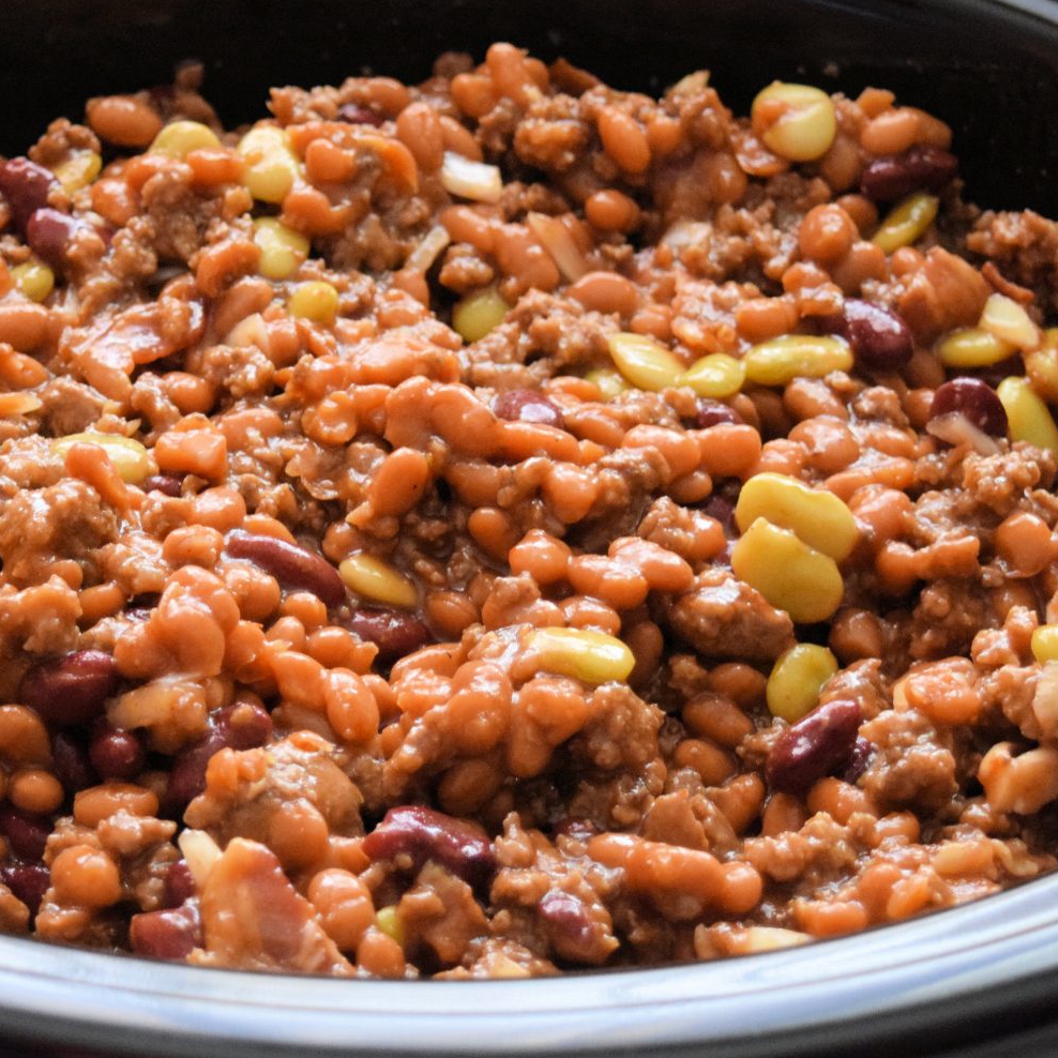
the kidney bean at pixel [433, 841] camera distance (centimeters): 42.4
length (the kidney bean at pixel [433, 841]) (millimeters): 16
